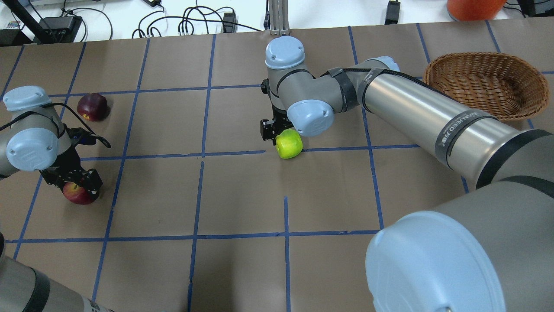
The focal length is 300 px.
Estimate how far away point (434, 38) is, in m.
1.032
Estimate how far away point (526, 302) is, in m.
0.193
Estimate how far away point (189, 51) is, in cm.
105.8
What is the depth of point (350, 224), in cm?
79.0
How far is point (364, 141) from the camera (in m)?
0.883
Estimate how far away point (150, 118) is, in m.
0.952
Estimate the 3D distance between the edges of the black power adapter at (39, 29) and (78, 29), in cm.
14.9
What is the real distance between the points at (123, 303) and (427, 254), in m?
0.774
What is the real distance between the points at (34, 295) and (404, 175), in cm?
79.9
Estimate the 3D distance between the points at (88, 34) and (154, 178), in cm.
78.8
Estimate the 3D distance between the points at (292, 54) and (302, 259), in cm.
48.9
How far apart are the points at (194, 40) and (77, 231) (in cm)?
71.3
